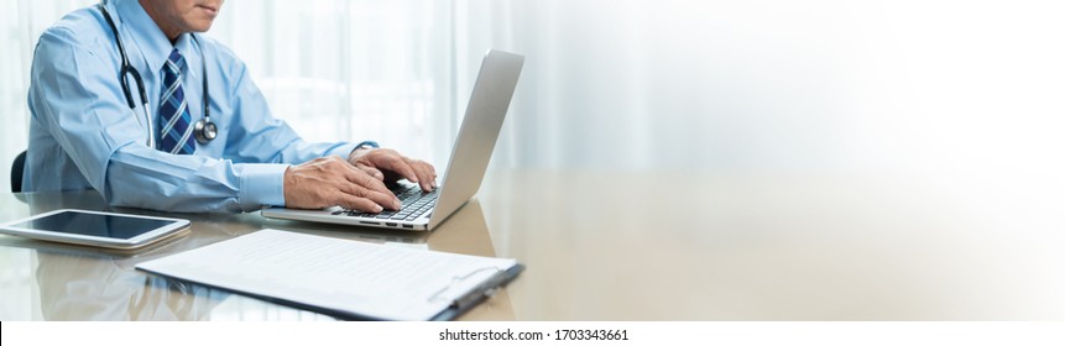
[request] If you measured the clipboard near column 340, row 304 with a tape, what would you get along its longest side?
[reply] That's around 0.33 metres.
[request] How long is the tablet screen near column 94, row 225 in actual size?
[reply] I make the tablet screen near column 94, row 225 about 0.17 metres.
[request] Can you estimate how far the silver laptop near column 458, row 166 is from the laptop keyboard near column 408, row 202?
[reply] My estimate is 0.15 metres.
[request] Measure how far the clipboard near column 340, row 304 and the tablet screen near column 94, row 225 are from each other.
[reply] I get 0.42 metres.
